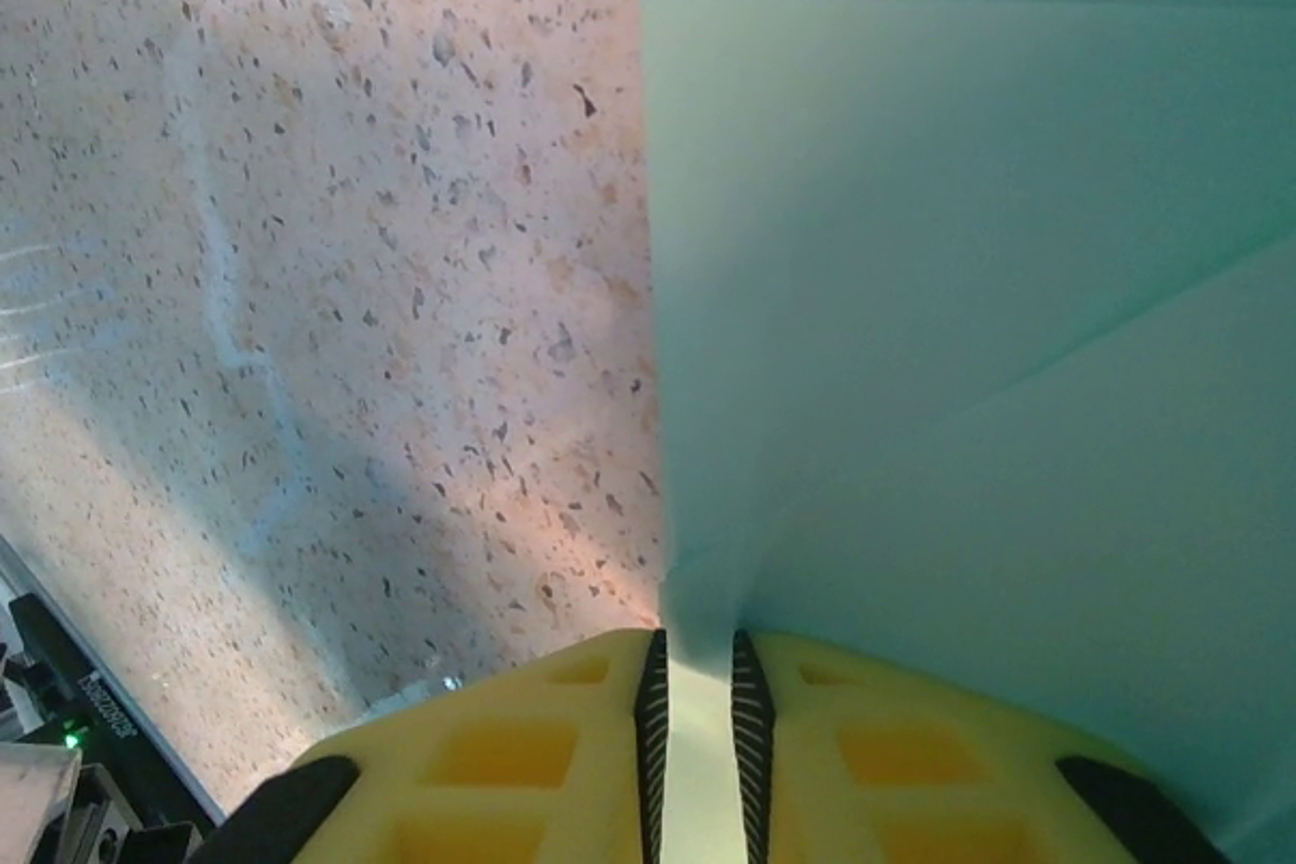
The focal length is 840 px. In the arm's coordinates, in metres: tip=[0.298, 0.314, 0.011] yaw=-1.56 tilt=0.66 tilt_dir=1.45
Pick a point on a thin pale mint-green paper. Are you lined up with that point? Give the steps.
Thin pale mint-green paper: at (1015, 267)
Where the gripper would land, going straight down: (725, 648)
Gap right in the image ≈ 0.028 m
Gap up in the image ≈ 0.050 m
Image right, in the arm's axes = (cos(yaw), sin(yaw)) = (cos(-1.56), sin(-1.56)) = (0.011, -1.000)
Image up, in the arm's axes = (-sin(yaw), cos(yaw)) = (1.000, 0.011)
Move = gap right * image right + gap up * image up = 0.028 * (0.011, -1.000) + 0.050 * (1.000, 0.011) = (0.050, -0.027) m
Goal = tip + move = (0.298, 0.314) + (0.050, -0.027) = (0.348, 0.287) m
Distance to move = sqrt(0.050^2 + (-0.027)^2) = 0.057 m
Lined up (within 0.02 m)? 0.057 >= 0.02, so no
